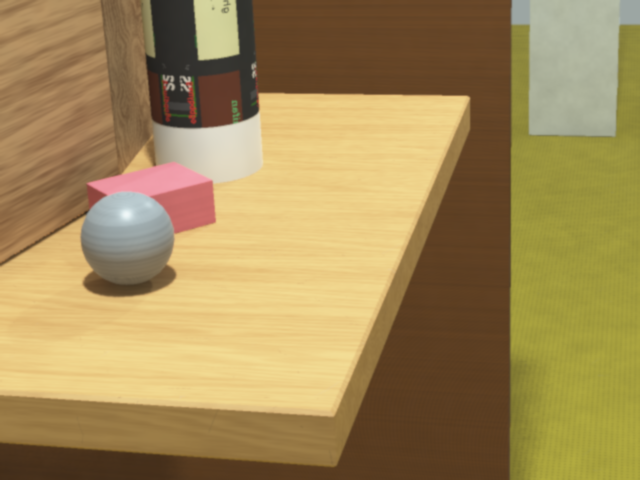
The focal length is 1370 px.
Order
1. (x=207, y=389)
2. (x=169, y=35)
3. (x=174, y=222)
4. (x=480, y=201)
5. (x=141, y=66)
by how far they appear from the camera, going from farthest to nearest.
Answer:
1. (x=480, y=201)
2. (x=141, y=66)
3. (x=169, y=35)
4. (x=174, y=222)
5. (x=207, y=389)

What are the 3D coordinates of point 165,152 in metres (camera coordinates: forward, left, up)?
(0.948, 0.107, 0.060)

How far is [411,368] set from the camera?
1509mm

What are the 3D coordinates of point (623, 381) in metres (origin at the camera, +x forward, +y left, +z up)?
(2.566, -0.567, -0.264)

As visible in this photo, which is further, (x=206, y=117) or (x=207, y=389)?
(x=206, y=117)

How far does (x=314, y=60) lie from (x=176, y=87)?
0.496 metres

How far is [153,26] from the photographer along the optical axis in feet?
3.006

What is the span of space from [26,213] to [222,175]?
0.517 ft

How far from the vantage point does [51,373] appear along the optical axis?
0.684 metres

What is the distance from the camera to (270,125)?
3.506 feet

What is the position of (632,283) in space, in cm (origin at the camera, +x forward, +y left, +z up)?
(298.4, -67.9, -9.5)

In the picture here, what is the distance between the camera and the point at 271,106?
111.9 centimetres

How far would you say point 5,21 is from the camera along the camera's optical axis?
0.798 m

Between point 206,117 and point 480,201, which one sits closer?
point 206,117

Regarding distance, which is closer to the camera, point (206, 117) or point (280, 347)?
point (280, 347)

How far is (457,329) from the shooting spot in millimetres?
1480

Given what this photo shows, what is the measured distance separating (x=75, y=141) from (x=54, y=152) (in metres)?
0.023

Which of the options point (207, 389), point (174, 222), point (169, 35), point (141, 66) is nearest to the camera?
point (207, 389)

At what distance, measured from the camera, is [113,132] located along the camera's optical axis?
0.916 m

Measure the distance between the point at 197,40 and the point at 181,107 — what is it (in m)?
0.048

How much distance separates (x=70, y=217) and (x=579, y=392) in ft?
5.894

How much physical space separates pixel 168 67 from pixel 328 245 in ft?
0.606

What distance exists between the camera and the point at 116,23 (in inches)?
37.80
